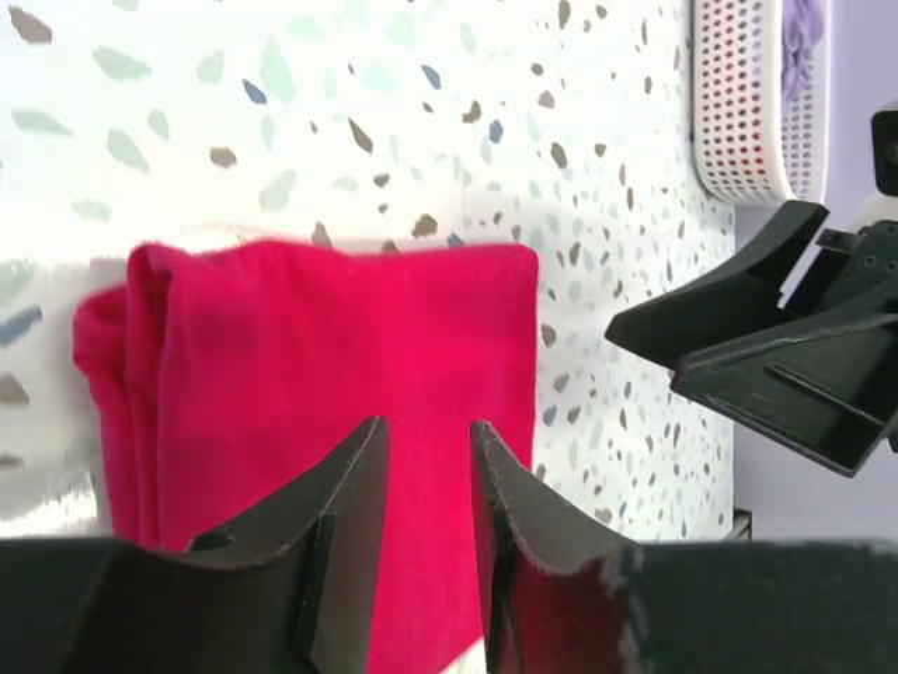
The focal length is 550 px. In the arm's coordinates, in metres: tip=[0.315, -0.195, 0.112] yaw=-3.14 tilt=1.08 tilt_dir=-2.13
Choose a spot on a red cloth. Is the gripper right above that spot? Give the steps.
Red cloth: at (235, 361)
Where the gripper would land: (280, 405)
Error right in the picture: about -0.018 m
Error up in the picture: about 0.017 m
Picture right, in the arm's axes = (cos(yaw), sin(yaw)) = (cos(-3.14), sin(-3.14)) = (-1.000, -0.002)
Picture up, in the arm's axes = (-sin(yaw), cos(yaw)) = (0.002, -1.000)
Move = error right * picture right + error up * picture up = -0.018 * (-1.000, -0.002) + 0.017 * (0.002, -1.000) = (0.018, -0.017) m
Goal = tip + move = (0.315, -0.195) + (0.018, -0.017) = (0.333, -0.212) m
Distance to move = sqrt(0.018^2 + (-0.017)^2) = 0.025 m
Lined up (within 0.02 m)? 0.025 >= 0.02, so no
